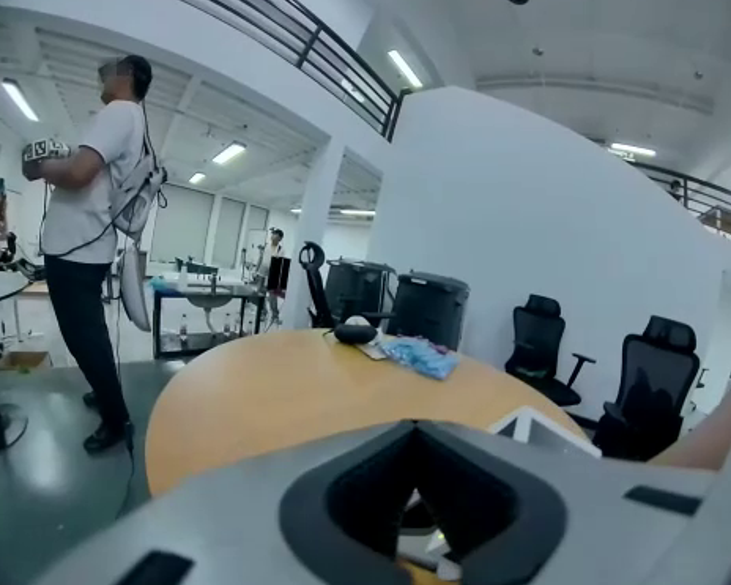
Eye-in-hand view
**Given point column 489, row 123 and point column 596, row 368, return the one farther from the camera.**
point column 489, row 123

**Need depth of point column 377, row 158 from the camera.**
2.95 meters

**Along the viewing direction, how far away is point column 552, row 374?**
1.50 meters

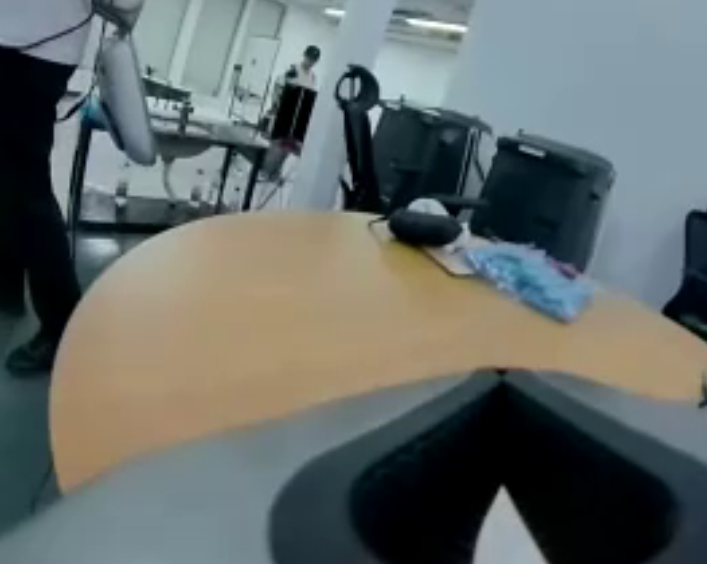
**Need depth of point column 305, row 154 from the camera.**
2.64 meters

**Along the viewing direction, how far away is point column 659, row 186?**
1.73 meters

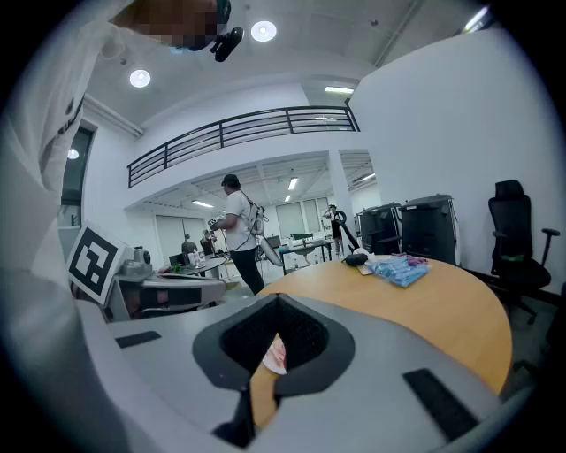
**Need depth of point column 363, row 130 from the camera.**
2.28 meters

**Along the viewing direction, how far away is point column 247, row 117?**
2.39 meters

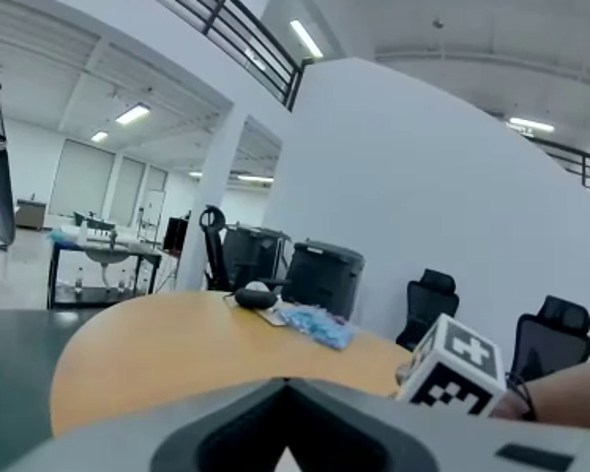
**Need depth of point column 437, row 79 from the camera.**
4.27 meters

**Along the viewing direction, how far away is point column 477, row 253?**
1.89 meters

